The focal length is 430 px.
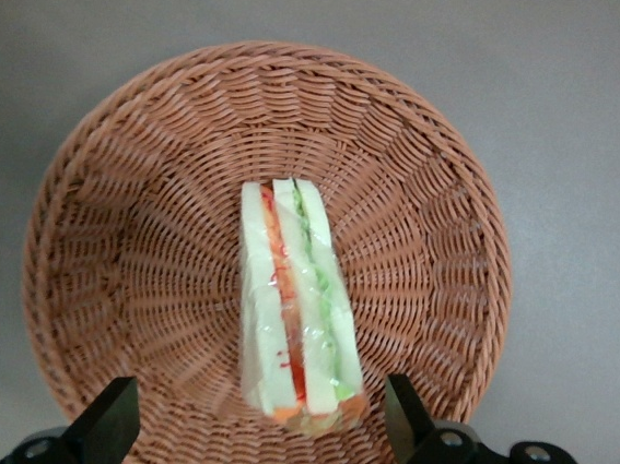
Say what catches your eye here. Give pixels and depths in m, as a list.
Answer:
- sandwich [295,304]: 0.205 m

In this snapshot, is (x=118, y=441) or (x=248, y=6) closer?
(x=118, y=441)

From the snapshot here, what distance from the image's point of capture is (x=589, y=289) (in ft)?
1.00

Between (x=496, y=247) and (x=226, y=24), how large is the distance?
0.23m

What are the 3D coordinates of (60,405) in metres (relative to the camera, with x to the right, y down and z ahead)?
(-0.152, 0.106, 0.256)

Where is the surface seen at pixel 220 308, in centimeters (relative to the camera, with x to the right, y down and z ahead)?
(-6.2, 5.3, 29.2)

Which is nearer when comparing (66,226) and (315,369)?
(315,369)

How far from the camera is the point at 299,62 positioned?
0.773 ft

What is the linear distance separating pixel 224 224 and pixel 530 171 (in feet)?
0.71

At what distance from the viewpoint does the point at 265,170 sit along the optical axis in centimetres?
28.5

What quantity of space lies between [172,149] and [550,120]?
257 mm

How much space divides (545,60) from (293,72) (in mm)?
176

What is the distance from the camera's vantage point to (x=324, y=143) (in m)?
0.28

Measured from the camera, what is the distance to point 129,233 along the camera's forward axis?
0.947ft

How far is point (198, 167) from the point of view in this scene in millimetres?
284

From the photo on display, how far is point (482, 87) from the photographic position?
0.950ft

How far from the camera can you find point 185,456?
0.915ft

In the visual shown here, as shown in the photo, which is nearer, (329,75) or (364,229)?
(329,75)
